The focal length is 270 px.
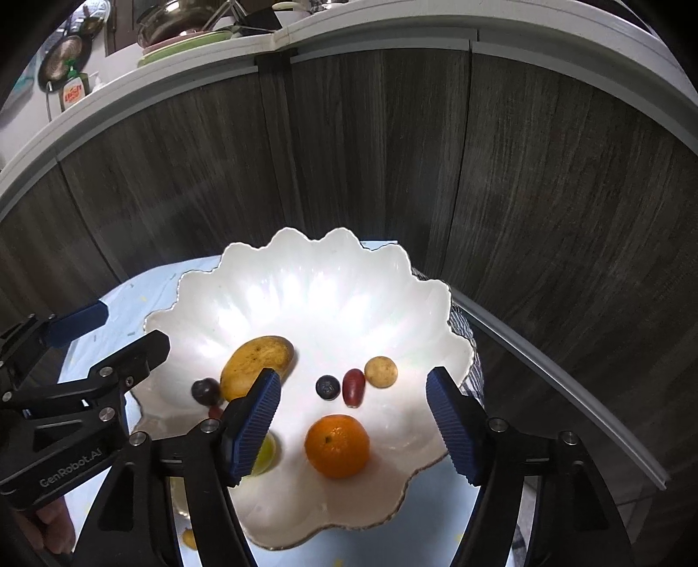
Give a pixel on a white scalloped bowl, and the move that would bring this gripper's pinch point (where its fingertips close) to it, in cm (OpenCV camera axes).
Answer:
(305, 297), offset (-5.2, -4.0, 15.8)

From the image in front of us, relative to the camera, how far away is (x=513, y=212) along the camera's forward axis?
232mm

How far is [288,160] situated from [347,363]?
465 millimetres

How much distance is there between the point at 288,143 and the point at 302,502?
584 millimetres

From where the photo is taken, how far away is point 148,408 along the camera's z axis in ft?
0.528

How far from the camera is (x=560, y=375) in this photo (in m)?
0.268

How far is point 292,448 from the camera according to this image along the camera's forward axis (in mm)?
190

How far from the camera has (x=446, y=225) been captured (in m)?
0.315

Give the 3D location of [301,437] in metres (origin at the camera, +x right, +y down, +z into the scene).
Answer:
(-0.042, 0.112, 0.196)

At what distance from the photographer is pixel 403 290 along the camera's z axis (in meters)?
0.243

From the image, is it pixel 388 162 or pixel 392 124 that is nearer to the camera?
pixel 392 124

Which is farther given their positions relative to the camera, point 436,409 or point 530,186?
point 530,186

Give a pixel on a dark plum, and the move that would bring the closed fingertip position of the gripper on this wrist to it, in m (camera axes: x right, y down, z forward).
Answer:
(206, 390), offset (-0.130, 0.043, 0.073)

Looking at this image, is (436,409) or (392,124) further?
(392,124)

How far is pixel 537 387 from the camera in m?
0.310

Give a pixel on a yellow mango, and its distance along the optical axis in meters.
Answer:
(253, 362), 0.206 meters

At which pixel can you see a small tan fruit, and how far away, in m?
[381,371], 0.211 m

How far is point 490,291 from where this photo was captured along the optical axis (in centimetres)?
31.2

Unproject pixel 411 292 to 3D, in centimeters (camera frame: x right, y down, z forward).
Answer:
(5.3, -0.7, 23.6)

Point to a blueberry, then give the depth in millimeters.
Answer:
(327, 386), 215 millimeters

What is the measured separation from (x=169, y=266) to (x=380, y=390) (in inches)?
14.95

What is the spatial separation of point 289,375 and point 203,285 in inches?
5.28
